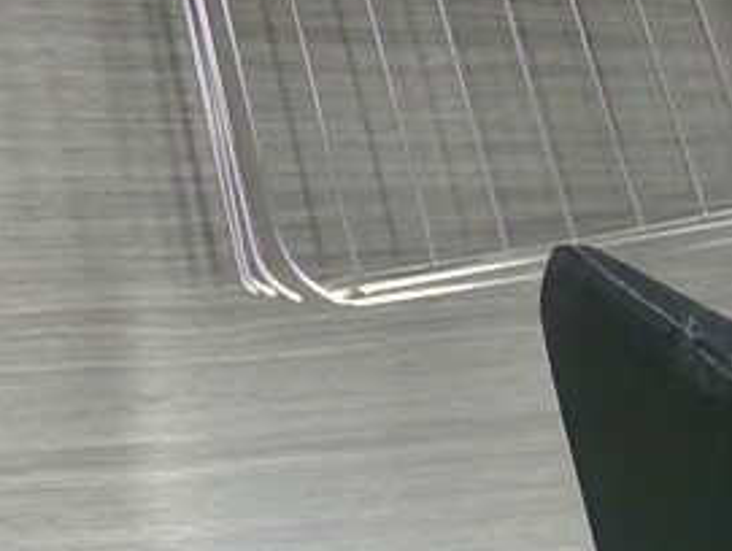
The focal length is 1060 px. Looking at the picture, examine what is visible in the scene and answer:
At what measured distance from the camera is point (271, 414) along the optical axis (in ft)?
1.23

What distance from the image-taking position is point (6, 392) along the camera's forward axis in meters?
0.34

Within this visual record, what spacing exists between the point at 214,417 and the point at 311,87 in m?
0.13

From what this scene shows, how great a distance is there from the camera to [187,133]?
1.255 feet

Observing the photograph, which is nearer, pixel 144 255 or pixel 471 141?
pixel 144 255

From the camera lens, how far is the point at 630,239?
436 millimetres

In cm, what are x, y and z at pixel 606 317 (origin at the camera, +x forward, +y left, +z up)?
(13.1, -2.8, -0.5)

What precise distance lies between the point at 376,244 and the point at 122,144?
101 millimetres

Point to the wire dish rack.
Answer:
(582, 49)

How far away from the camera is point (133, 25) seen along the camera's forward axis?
1.254 ft

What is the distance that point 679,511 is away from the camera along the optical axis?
11.4 cm

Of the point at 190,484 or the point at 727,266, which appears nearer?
the point at 190,484

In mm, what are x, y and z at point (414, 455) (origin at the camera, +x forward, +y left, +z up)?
(391, -16, -63)

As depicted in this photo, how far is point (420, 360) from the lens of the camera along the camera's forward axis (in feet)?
1.31

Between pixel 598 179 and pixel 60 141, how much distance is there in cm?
21.5

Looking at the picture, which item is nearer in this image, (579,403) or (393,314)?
(579,403)

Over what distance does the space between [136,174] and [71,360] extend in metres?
0.07

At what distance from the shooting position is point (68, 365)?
0.35m
